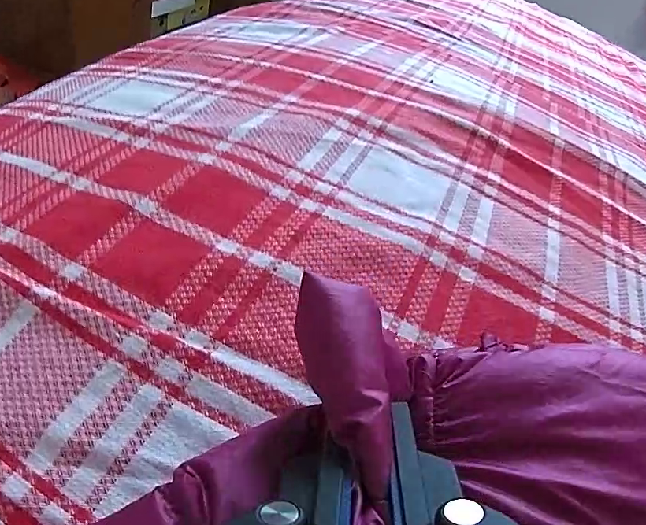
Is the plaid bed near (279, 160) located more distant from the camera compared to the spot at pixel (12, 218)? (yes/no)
yes
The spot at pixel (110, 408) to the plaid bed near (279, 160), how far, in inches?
5.4
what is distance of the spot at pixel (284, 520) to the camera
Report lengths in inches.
2.8
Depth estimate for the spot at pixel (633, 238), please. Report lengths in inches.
9.8
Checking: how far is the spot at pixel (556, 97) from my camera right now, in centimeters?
40.5
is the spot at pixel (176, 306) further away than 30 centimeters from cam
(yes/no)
no
